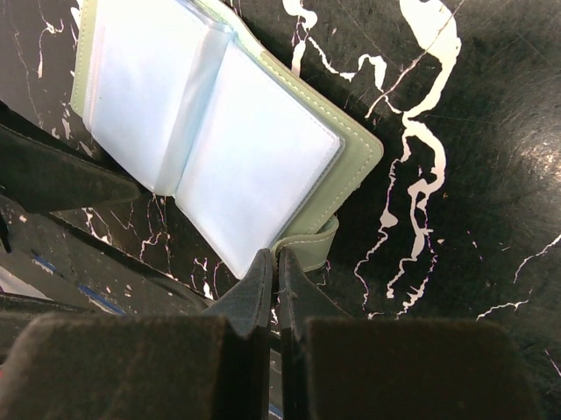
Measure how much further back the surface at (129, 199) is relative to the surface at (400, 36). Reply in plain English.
3.9 inches, approximately.
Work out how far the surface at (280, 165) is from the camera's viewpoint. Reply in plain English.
About 5.3 inches.
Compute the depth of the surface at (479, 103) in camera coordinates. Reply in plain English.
Estimated at 4.3 inches.
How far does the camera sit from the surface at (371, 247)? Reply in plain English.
Estimated at 6.0 inches.
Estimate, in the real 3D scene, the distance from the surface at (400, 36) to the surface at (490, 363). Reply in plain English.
Around 4.3 inches, point to point.
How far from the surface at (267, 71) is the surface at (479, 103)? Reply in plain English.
Estimated: 2.9 inches.
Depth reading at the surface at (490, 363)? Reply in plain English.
About 1.2 inches from the camera.
